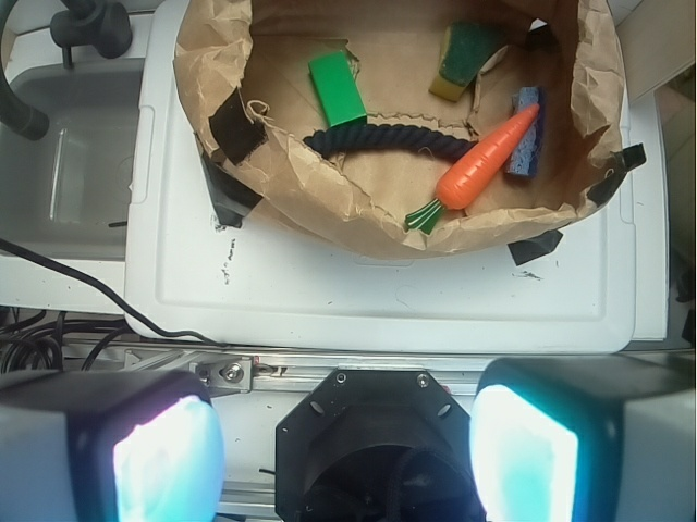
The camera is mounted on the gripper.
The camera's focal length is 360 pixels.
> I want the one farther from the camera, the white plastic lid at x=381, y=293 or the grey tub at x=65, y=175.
The grey tub sits farther back.
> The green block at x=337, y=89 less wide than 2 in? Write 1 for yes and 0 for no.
1
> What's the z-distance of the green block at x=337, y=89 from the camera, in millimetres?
It's 272 mm away.
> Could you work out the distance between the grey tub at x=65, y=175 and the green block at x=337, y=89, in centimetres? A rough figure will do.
The distance is about 31 cm.
